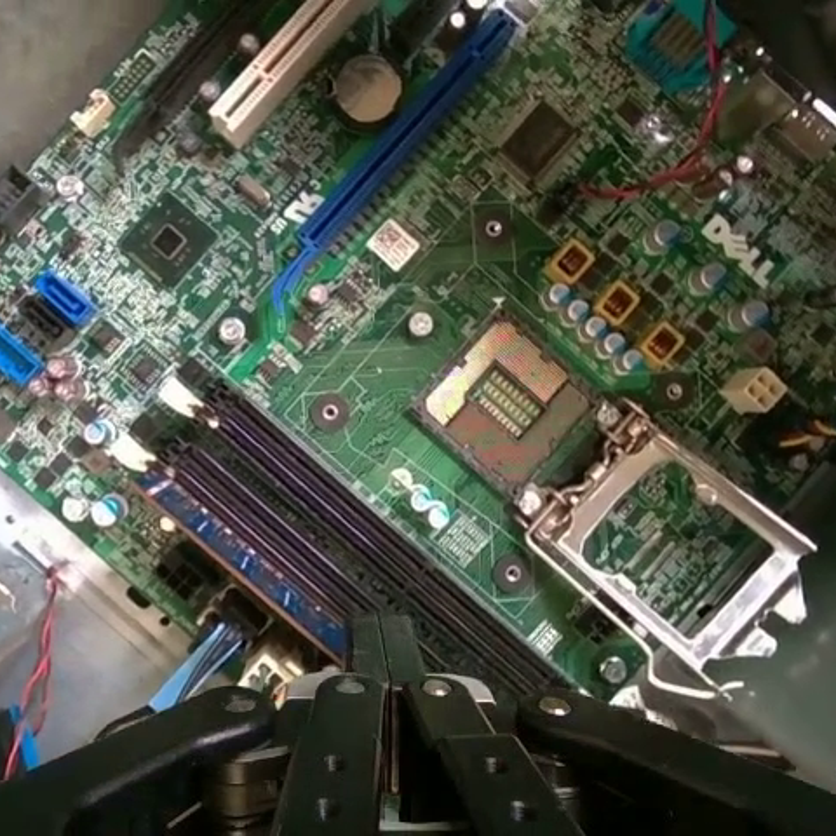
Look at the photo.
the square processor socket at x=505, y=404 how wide I'd estimate 41 millimeters.
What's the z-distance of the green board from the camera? 211 millimeters or so.
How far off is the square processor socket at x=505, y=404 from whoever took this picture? Its depth is about 211 millimeters.
